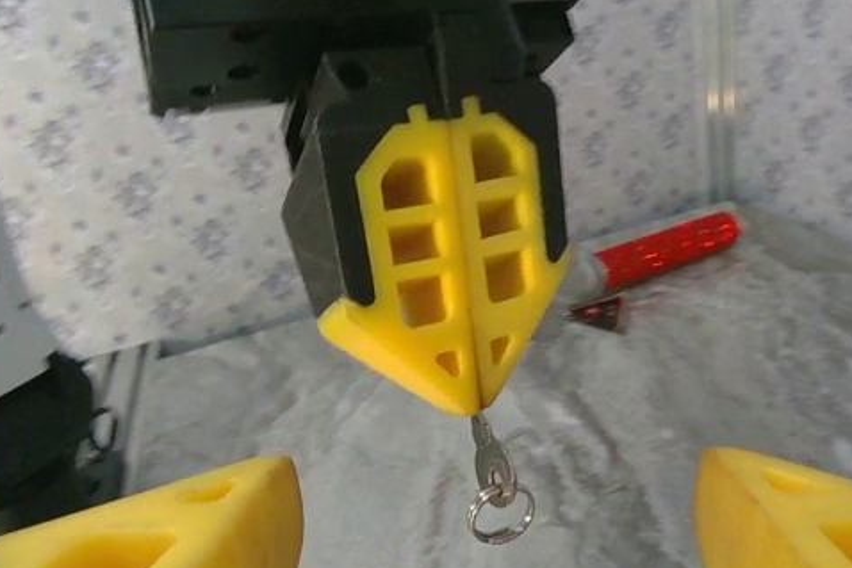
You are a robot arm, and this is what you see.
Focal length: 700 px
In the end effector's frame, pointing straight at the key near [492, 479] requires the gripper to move down.
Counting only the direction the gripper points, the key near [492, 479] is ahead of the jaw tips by 1.6 inches.
